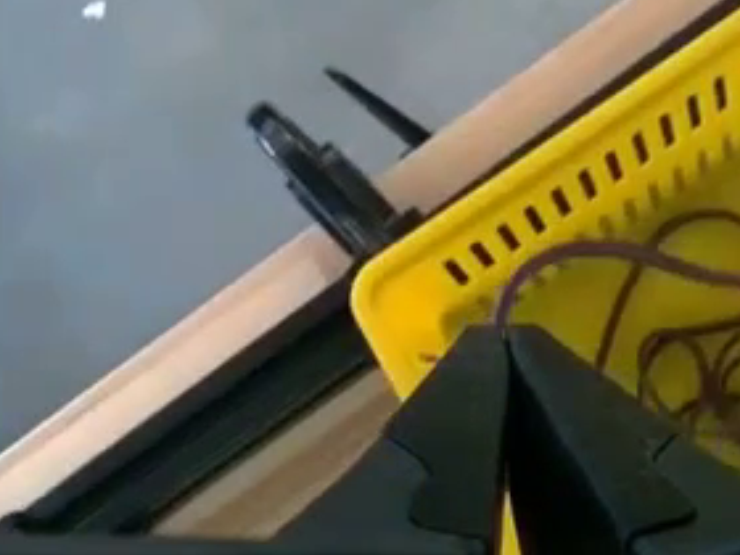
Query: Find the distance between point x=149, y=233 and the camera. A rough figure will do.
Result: About 1.34 metres
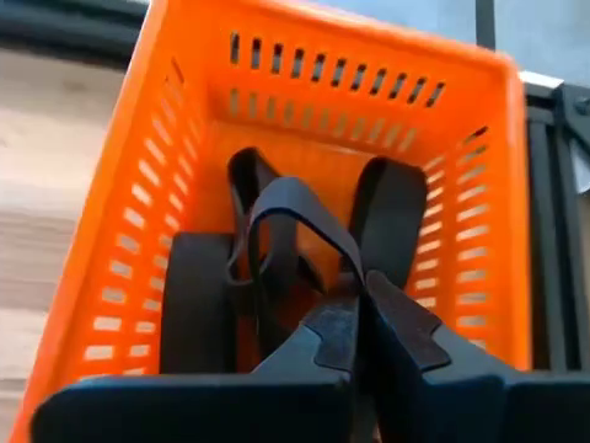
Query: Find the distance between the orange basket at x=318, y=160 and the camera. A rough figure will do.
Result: About 0.16 metres
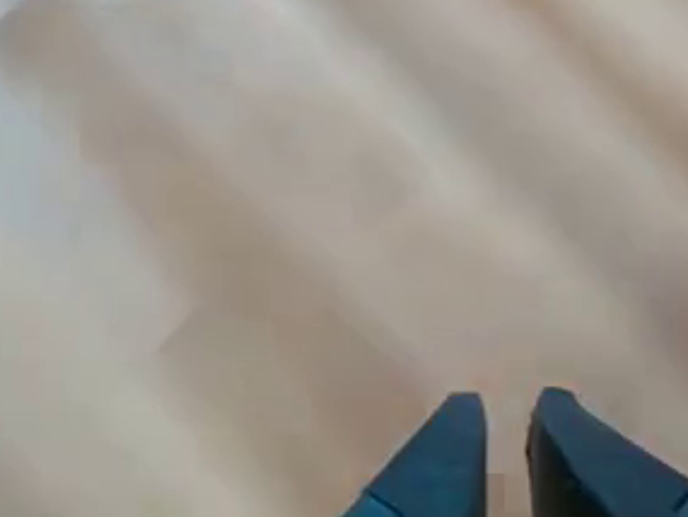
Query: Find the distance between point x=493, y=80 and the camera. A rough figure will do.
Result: About 0.25 metres
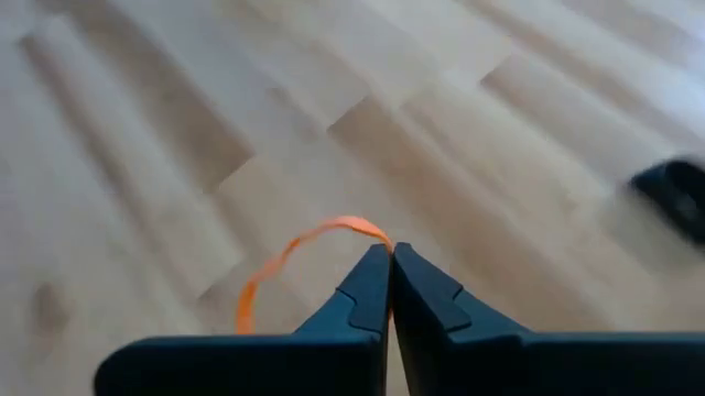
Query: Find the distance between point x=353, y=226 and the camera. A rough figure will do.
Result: About 0.21 metres
